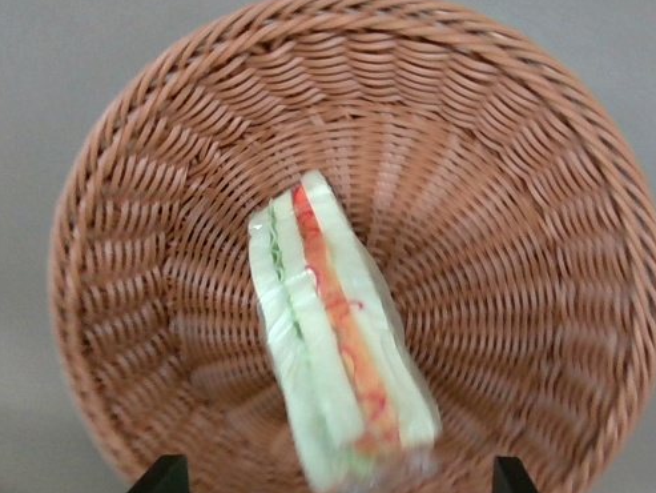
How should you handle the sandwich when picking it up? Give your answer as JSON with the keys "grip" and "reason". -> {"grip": "gentle", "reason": "it is soft and could be squashed"}
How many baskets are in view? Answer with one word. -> One
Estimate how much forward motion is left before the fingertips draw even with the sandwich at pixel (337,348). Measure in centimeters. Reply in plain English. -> Roughly 3.8 cm ahead of the tips.
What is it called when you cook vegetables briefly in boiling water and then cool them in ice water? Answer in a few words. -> Blanching
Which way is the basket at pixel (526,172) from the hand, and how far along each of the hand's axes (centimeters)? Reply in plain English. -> 8.6 cm right, 9.9 cm up and 11.5 cm forward to reach the basket at pixel (526,172).
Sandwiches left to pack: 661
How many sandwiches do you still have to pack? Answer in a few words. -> 661 sandwiches
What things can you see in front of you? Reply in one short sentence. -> I see a wrapped sandwich in a round woven basket on a grey surface.
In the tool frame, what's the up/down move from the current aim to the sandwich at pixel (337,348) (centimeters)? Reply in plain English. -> Roughly 2.8 cm up.
